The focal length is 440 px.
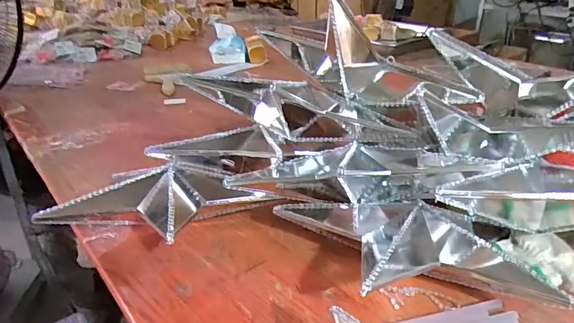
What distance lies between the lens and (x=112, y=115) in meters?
0.828

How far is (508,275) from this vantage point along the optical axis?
0.416 meters

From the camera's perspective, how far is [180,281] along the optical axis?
16.72 inches

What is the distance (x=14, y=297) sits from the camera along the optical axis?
1.454 metres

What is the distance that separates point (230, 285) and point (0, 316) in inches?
52.58

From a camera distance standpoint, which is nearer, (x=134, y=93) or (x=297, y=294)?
(x=297, y=294)

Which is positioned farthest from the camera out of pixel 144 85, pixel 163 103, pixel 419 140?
pixel 144 85

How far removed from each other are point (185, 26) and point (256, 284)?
1318 millimetres

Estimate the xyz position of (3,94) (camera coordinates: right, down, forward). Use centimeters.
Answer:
(-59.6, -14.1, 91.7)

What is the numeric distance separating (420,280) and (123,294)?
28.1 centimetres

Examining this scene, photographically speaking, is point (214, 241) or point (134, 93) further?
point (134, 93)

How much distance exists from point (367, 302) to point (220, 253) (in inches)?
6.31

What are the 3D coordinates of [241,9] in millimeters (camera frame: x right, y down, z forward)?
(-257, -868, 2484)

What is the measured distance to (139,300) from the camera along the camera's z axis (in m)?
0.401

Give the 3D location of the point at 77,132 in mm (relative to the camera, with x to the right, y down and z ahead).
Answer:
(-372, -52, 775)

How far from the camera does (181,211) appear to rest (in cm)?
49.1

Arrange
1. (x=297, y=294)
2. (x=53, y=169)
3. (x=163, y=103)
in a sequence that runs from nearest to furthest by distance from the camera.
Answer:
(x=297, y=294), (x=53, y=169), (x=163, y=103)

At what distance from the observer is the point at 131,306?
0.394 meters

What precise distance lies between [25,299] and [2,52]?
788 mm

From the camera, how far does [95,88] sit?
3.271 feet

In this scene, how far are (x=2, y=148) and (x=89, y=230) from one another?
1.195 metres

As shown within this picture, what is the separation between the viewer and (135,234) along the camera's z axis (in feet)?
1.660

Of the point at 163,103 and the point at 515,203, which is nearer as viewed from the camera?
the point at 515,203
